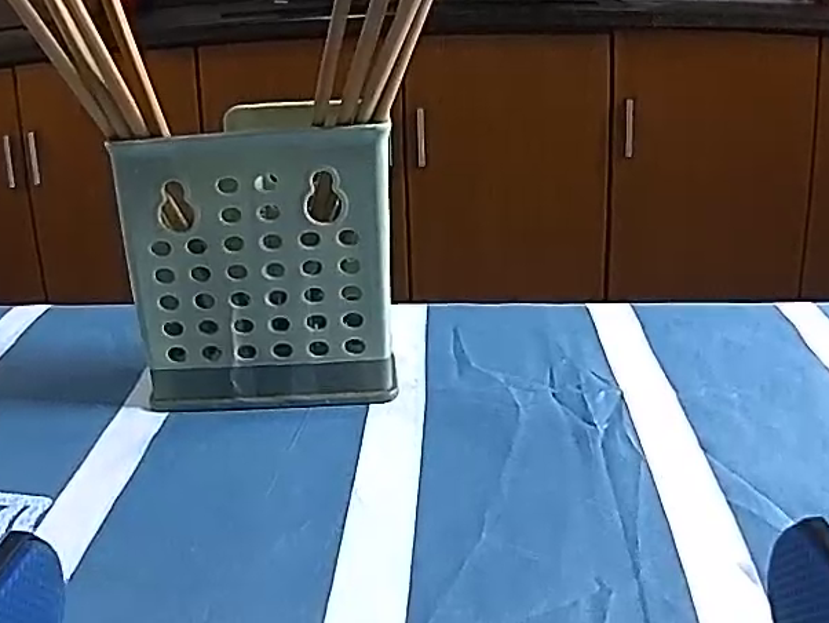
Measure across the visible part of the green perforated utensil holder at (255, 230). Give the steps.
Actual size ≈ 12.6 cm
Edge pixels: (127, 260), (389, 250)
Size in pixels = √((389 - 127)² + (260 - 250)²) = 262 px
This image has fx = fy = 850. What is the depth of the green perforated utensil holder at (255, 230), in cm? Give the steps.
Depth = focal length · actual size / size in pixels = 850 · 12.6 / 262 = 40.9 cm
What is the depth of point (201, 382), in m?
0.42
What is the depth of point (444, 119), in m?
1.51
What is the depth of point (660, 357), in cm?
47.3
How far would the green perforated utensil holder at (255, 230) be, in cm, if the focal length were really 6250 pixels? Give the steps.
Depth = focal length · actual size / size in pixels = 6250 · 12.6 / 262 = 300.6 cm
